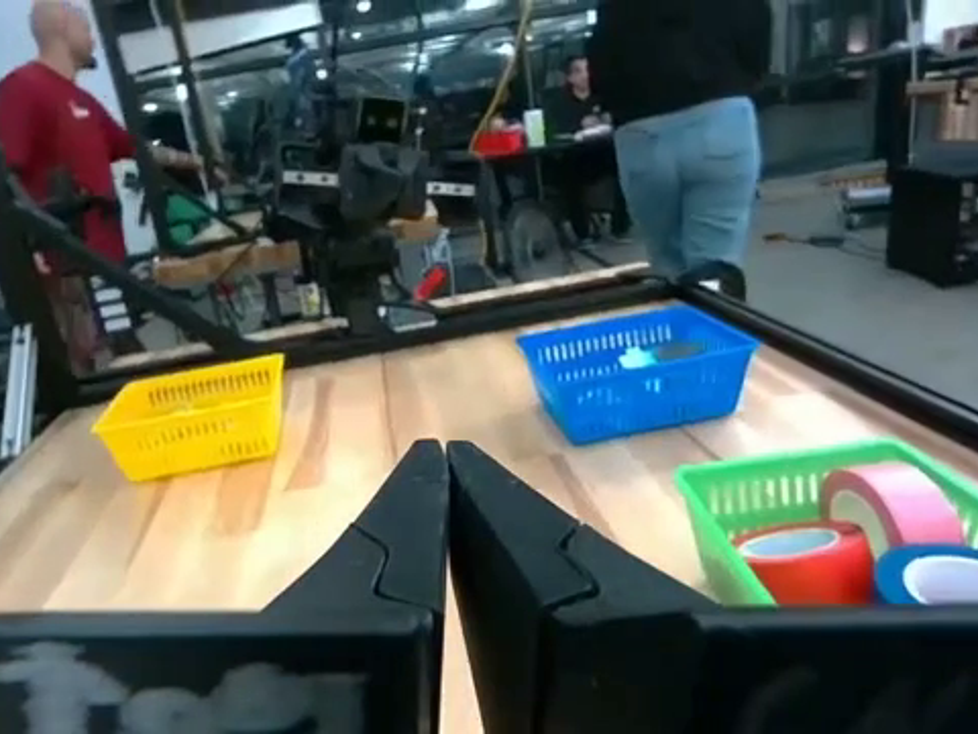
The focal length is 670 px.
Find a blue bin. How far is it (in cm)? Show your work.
Pixel: (608, 400)
Edge pixels: (538, 392), (754, 350)
Apparent span = √((754 - 538)² + (392 - 350)²) = 220 px
True span ≈ 15.3 cm
Depth = focal length × true span / apparent span = 670 × 15.3 / 220 = 46.6 cm
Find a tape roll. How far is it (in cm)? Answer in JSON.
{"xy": [883, 498], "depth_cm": 28.2}
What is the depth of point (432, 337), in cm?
77.0
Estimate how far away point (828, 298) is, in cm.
322.7
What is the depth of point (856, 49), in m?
4.36
